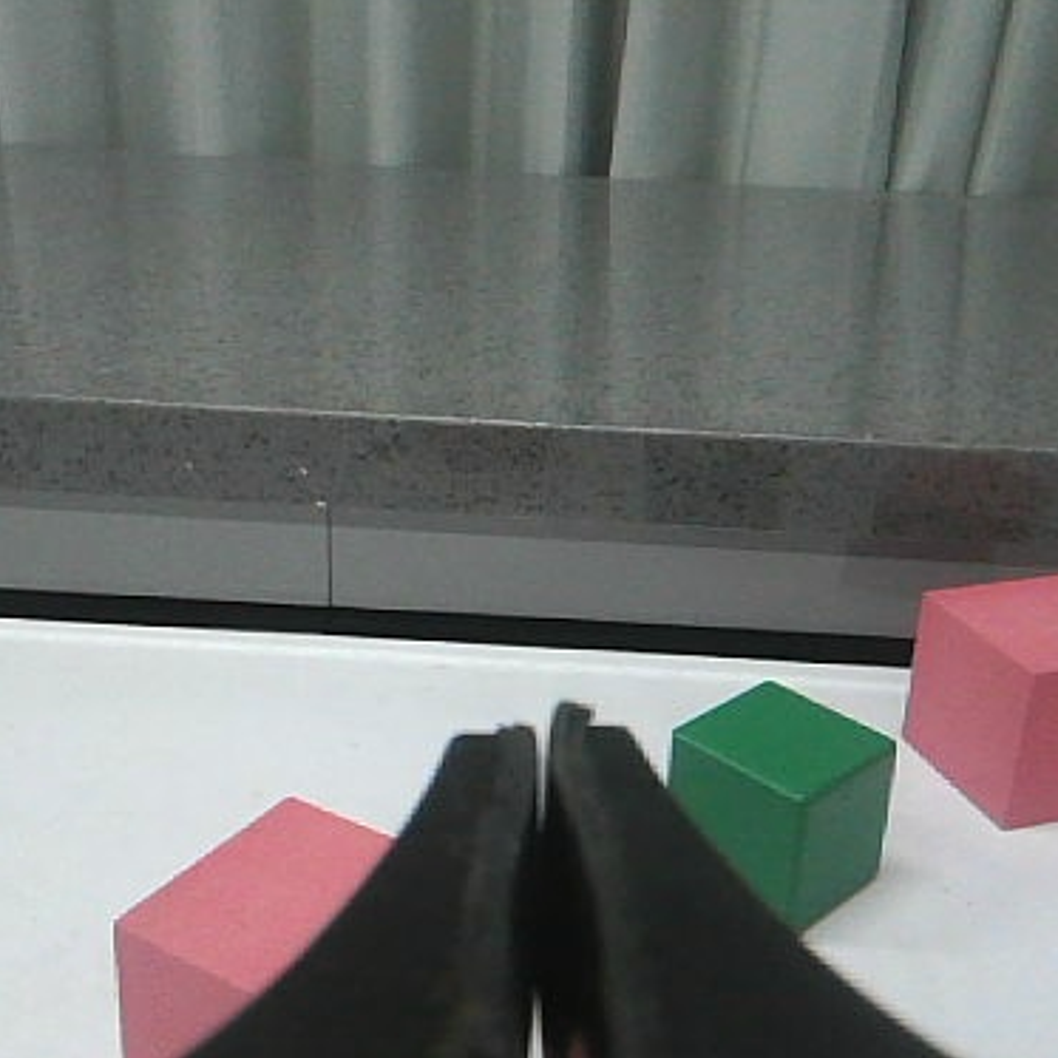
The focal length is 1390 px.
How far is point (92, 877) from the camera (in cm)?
42.2
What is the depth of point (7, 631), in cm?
56.4
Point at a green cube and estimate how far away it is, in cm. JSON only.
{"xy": [778, 775], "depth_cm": 39.5}
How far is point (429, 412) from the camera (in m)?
0.53
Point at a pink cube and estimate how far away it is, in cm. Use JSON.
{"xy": [1042, 687], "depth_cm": 44.1}
